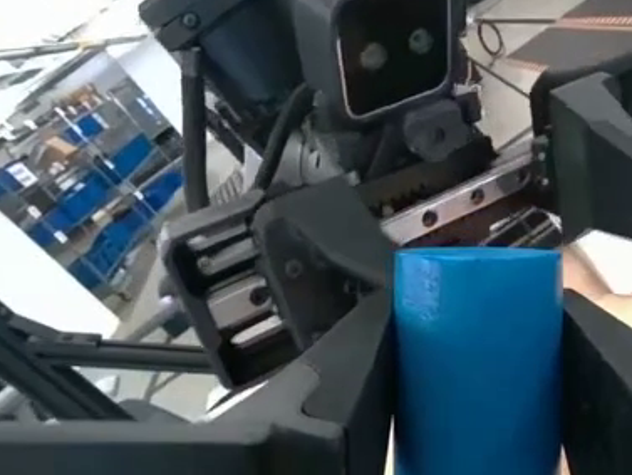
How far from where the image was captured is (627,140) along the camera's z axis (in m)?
0.152

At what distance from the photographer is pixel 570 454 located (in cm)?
8.2

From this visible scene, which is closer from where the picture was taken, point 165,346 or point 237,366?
point 237,366

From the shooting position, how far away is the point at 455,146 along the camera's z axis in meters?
0.189

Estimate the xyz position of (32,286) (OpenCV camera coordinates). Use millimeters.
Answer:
(-1901, 328, 4084)

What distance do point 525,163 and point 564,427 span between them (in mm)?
124

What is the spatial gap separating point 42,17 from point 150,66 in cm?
80.1

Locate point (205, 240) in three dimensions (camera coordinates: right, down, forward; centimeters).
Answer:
(-2.9, 0.1, 15.7)

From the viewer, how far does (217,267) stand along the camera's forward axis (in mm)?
160

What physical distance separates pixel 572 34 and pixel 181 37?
3952 millimetres

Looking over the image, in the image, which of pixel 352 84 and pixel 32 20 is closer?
pixel 352 84

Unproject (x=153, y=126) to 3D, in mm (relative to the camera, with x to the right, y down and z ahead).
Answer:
(-1344, -941, 4863)

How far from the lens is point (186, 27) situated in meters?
0.217

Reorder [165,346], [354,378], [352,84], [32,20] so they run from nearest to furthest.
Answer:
[354,378], [352,84], [165,346], [32,20]

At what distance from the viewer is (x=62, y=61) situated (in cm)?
437.7

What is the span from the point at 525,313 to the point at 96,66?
5.045 metres

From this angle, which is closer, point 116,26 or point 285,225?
point 285,225

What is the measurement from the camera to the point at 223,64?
0.224m

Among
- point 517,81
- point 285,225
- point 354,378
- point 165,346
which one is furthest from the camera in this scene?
point 517,81

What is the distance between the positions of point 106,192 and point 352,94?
15.832ft

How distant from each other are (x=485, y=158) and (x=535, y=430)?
0.419 ft

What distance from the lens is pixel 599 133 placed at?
15.6 cm

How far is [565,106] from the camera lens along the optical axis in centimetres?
16.7
